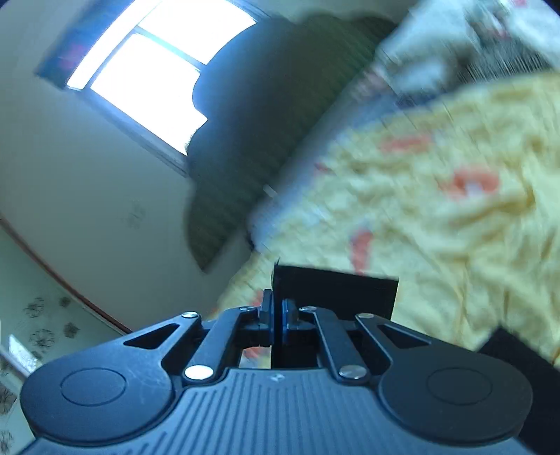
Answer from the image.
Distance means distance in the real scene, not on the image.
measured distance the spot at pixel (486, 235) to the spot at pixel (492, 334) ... 9.9 cm
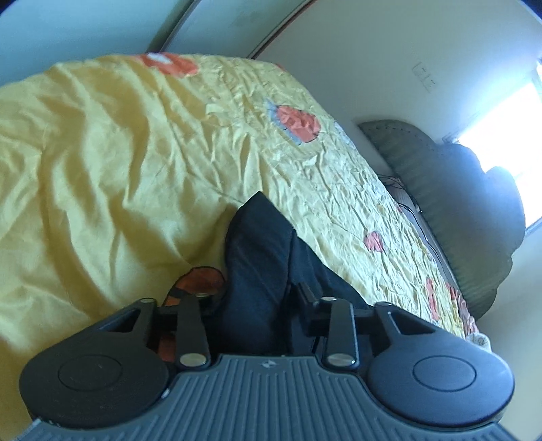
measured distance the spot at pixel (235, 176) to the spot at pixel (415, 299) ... 48.1 cm
